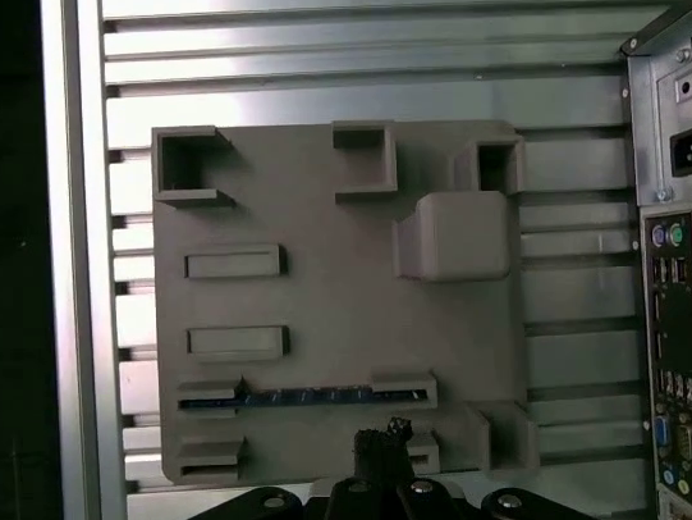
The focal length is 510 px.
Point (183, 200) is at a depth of 10.4 inches.
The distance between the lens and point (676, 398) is 10.9 inches.
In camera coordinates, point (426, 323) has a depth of 11.8 inches.
